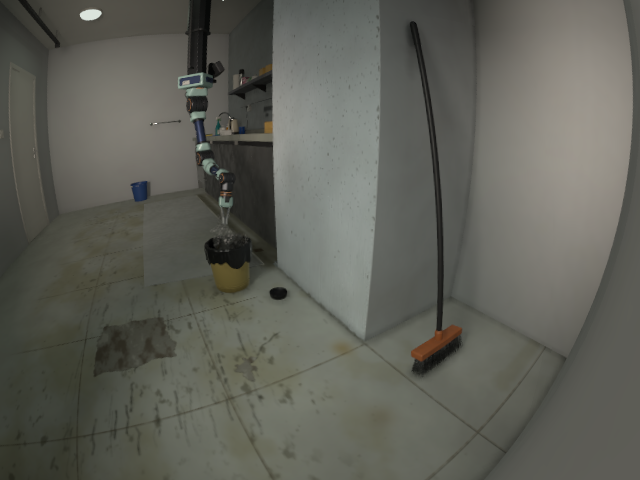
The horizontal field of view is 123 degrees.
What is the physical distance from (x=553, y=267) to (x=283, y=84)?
1.558 meters

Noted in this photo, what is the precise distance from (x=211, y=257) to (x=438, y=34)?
4.892ft

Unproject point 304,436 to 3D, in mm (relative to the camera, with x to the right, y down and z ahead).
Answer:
(-48, 604, 775)

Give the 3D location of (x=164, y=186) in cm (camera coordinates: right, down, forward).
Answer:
(-247.6, -85.2, 423.4)

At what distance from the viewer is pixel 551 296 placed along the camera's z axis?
1022 millimetres

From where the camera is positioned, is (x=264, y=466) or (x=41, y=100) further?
(x=41, y=100)

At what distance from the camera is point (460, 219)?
134.3cm

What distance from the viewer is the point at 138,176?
155.49 inches

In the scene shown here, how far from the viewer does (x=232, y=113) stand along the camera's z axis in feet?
13.890

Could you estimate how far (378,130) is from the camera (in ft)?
2.986

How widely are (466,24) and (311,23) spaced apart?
2.336 feet

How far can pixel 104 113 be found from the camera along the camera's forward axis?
3.333 meters

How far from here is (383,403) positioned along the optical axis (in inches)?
35.23

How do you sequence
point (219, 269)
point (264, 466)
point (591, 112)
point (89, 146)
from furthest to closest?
point (89, 146)
point (219, 269)
point (591, 112)
point (264, 466)

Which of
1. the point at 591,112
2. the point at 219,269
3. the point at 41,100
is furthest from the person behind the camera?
the point at 41,100

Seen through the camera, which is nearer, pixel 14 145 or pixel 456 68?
pixel 456 68

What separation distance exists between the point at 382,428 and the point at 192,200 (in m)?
3.661

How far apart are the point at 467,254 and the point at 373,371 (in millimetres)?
789

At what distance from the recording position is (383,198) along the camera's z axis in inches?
39.73

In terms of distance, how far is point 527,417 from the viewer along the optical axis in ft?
2.400

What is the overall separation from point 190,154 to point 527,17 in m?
4.616

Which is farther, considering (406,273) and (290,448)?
(406,273)

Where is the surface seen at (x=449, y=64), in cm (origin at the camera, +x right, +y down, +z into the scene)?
(53.5, -72.5, 99.8)
